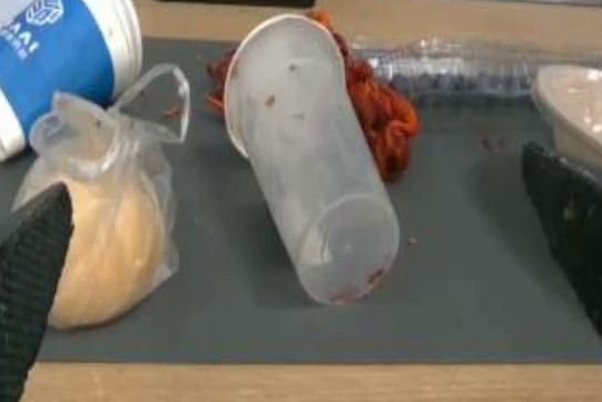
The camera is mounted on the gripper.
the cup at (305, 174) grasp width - 6.6 centimeters
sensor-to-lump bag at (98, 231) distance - 25.8 centimeters
